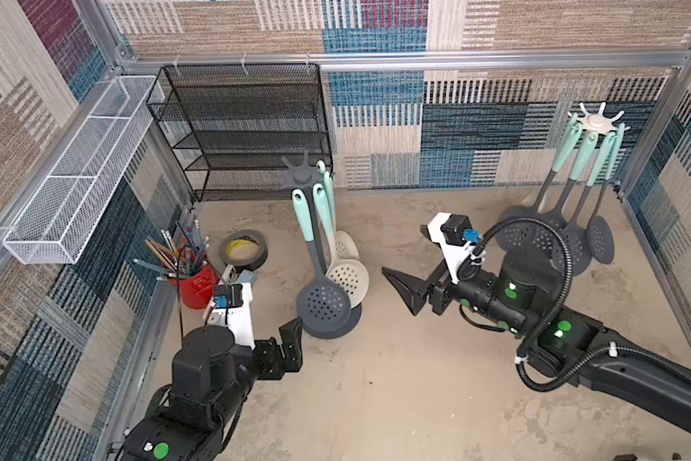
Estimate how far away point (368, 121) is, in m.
1.106
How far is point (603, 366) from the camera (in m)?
0.512
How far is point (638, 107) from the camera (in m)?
1.080
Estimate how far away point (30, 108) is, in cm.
72.6
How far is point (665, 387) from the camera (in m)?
0.476
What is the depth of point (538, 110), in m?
1.091
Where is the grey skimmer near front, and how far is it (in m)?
(599, 237), 0.955 m
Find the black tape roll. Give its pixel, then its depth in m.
(243, 248), 1.100 m
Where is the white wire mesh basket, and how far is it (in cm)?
(59, 221), 72.0 cm
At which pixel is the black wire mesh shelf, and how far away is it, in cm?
(232, 127), 110.2 cm
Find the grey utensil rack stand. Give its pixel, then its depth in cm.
(302, 175), 69.3 cm
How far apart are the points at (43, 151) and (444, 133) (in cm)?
81.2
